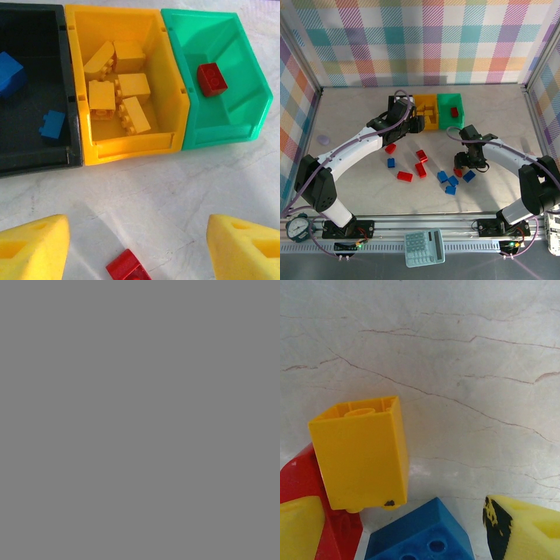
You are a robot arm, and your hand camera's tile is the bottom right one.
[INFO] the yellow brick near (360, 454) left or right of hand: Left
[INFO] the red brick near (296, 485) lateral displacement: Left 4.2 cm
